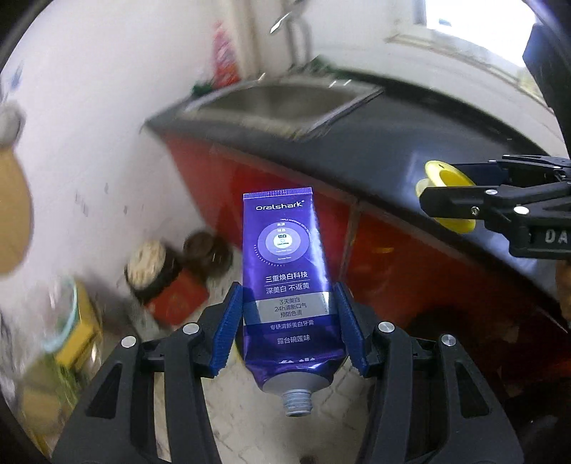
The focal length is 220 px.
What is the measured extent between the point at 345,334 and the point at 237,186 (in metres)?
0.515

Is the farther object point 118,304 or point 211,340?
point 118,304

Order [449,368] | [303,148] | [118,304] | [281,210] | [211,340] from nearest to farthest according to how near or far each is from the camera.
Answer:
[449,368]
[211,340]
[281,210]
[303,148]
[118,304]

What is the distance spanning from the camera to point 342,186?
27.2 cm

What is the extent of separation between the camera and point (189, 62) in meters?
0.607

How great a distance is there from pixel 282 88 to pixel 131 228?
0.808 meters

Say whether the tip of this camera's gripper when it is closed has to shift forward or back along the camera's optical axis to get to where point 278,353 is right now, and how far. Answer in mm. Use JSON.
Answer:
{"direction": "back", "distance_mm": 31}

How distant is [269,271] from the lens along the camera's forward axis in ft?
0.420

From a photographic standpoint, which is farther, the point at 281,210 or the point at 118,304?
the point at 118,304

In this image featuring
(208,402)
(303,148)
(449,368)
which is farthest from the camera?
(208,402)

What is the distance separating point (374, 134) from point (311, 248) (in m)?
0.295

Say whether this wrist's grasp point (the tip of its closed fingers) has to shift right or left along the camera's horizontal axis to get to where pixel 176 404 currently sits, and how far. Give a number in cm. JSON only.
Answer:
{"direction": "left", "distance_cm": 3.0}

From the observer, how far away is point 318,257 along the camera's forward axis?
13.0 centimetres

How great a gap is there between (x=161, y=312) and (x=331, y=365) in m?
0.895

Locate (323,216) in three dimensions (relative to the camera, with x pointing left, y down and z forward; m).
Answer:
(-0.071, -0.029, 0.408)

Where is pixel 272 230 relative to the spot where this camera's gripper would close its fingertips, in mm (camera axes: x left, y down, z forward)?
(9, -36, 16)

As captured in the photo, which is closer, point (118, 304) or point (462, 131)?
point (462, 131)

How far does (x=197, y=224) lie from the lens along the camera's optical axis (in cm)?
106.9

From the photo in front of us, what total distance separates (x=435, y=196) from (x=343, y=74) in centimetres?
67.8

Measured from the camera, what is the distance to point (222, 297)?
97.6 centimetres

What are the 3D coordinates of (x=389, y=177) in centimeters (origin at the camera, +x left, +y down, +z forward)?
(-13.5, -7.1, 25.6)

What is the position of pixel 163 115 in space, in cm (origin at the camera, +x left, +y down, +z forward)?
(43.2, -41.5, 61.0)

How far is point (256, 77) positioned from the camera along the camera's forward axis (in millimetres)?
717

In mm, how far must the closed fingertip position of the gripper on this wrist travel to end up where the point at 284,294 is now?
12

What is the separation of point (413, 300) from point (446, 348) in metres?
0.396

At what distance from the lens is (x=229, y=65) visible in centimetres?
64.6

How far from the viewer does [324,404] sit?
0.638 metres
